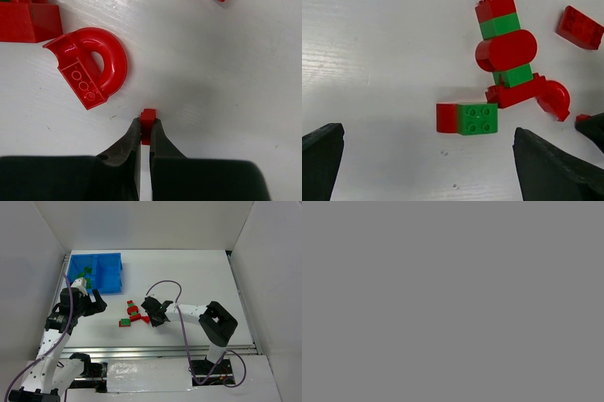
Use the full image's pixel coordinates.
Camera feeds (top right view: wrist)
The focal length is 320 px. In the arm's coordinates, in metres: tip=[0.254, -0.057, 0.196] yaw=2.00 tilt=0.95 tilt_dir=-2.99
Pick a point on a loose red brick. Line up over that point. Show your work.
Loose red brick: at (579, 28)
Where the gripper would land: (370, 115)
Gap right in the image ≈ 0.250 m
Gap up in the image ≈ 0.108 m
Image right, in the arm's axes = (cos(yaw), sin(yaw)) = (cos(2.00), sin(2.00)) = (-0.416, 0.909)
Image up, in the arm's axes = (-sin(yaw), cos(yaw)) = (-0.909, -0.416)
Move = gap right × image right + gap up × image up = 0.250 × (-0.416, 0.909) + 0.108 × (-0.909, -0.416) = (-0.202, 0.182) m
New position = tip + move = (0.254, -0.057) + (-0.202, 0.182) = (0.052, 0.125) m
Length of the move = √((-0.202)² + 0.182²) = 0.272 m
Already lined up (within 0.02 m)? 0.272 ≥ 0.02, so no
